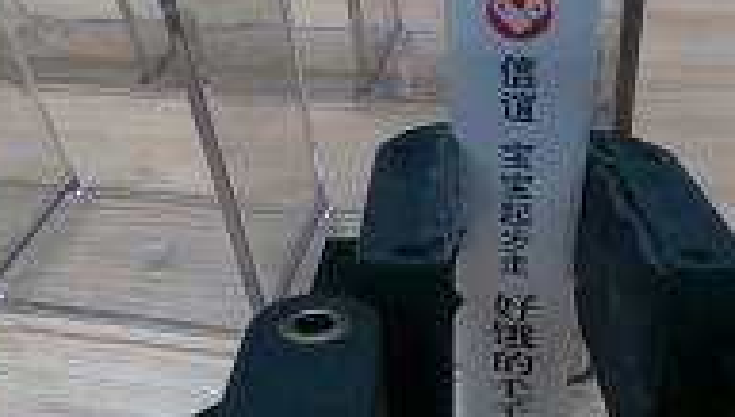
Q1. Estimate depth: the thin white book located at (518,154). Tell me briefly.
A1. From the lens, the thin white book located at (518,154) is about 9.2 cm away.

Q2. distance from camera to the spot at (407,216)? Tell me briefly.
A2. In camera coordinates, the spot at (407,216) has a depth of 8.1 cm.

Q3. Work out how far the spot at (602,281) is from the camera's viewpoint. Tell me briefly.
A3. The spot at (602,281) is at a depth of 8.9 cm.

